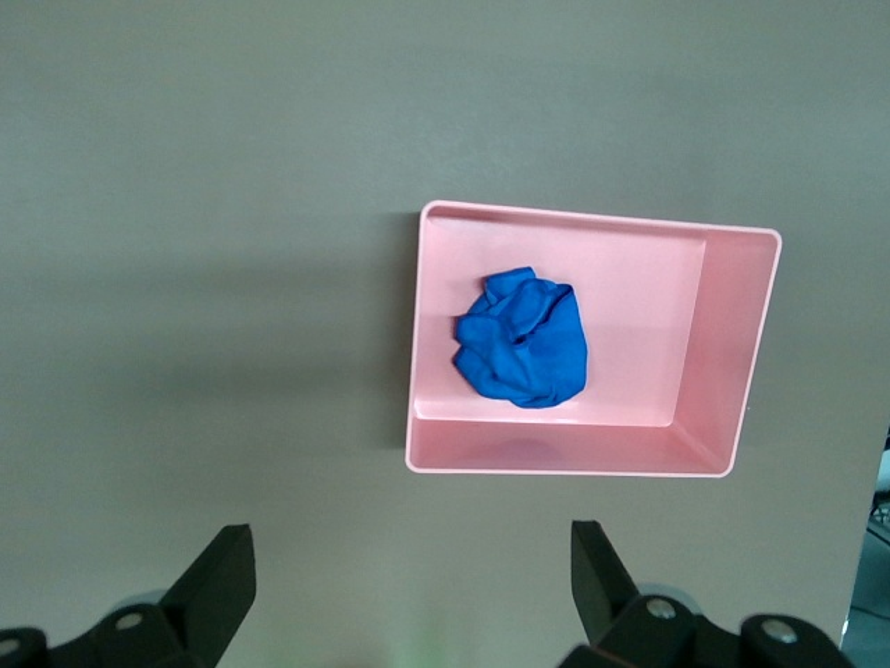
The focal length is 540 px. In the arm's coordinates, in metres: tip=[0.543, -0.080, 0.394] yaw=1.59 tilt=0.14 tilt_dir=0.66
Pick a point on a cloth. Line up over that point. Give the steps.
Cloth: at (520, 355)
Spot straight below the gripper: (399, 305)
Error right in the picture: about 0.119 m
Error up in the picture: about -0.047 m
Picture right, in the arm's axes = (cos(yaw), sin(yaw)) = (cos(1.59), sin(1.59)) = (-0.019, 1.000)
Picture up, in the arm's axes = (-sin(yaw), cos(yaw)) = (-1.000, -0.019)
Move = error right * picture right + error up * picture up = 0.119 * (-0.019, 1.000) + (-0.047) * (-1.000, -0.019) = (0.045, 0.120) m
Goal = tip + move = (0.543, -0.080) + (0.045, 0.120) = (0.588, 0.040) m
Distance to move = sqrt(0.045^2 + 0.120^2) = 0.128 m
Lined up already (within 0.02 m)? 0.128 >= 0.02, so no
